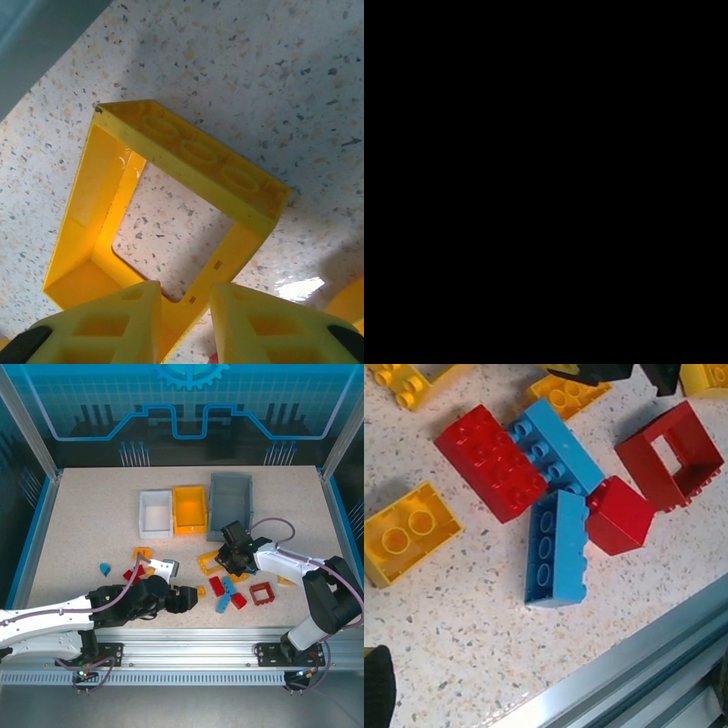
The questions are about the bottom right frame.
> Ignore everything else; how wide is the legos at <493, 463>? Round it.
Something like 4 cm.
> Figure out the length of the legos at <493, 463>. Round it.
It measures roughly 6 cm.
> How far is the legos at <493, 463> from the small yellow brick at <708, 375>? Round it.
Straight line: 23 cm.
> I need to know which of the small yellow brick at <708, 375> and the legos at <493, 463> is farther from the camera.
I'd go with the small yellow brick.
